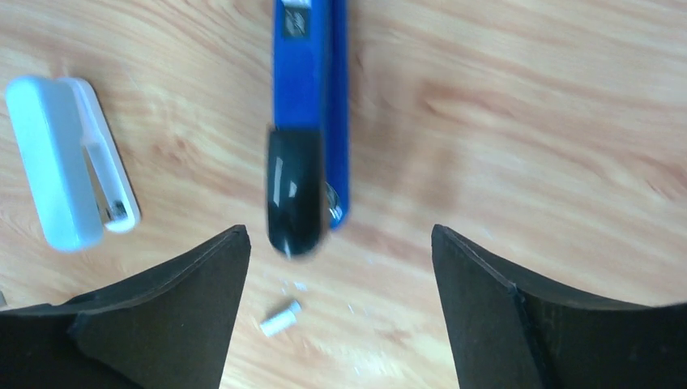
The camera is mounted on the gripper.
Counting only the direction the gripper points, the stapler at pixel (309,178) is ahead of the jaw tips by 1 in.
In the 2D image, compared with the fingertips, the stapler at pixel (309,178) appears higher.
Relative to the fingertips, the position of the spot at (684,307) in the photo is lower.
